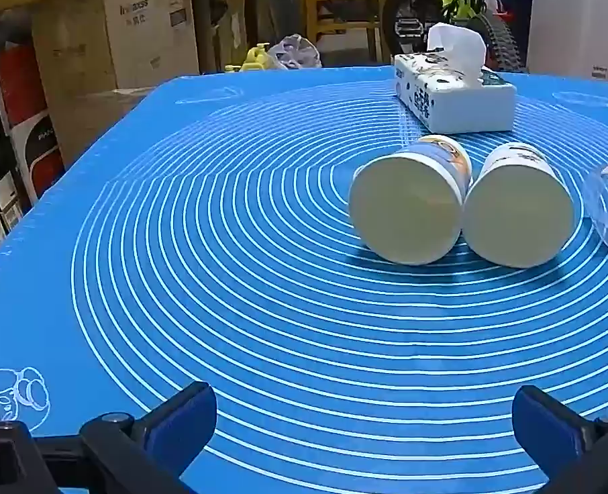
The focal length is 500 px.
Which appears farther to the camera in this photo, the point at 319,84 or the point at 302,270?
the point at 319,84

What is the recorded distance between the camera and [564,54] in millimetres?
1457

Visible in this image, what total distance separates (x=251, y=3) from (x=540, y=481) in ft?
6.33

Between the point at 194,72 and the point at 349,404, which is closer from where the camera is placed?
the point at 349,404

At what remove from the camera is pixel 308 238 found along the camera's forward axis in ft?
1.09

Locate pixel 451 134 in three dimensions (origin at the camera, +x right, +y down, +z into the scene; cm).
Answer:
(13.9, -11.0, 46.0)

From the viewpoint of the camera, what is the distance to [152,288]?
30.2 centimetres

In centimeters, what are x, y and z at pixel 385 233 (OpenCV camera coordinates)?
(4.8, -0.8, 29.4)

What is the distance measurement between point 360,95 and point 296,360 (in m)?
0.40

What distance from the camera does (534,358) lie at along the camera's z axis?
0.23 metres

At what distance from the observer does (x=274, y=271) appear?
30.7 cm

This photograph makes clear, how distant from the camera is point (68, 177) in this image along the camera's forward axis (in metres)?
0.46

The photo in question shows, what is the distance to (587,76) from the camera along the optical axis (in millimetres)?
1347

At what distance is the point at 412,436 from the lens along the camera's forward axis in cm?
20.1

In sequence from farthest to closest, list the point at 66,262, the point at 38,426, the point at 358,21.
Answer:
the point at 358,21 > the point at 66,262 > the point at 38,426

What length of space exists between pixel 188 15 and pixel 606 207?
48.04 inches

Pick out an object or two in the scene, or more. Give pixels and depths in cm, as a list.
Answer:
- blue mat [233,302]: 28.6 cm
- tissue box [454,90]: 43.1 cm

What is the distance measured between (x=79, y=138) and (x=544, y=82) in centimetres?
100.6
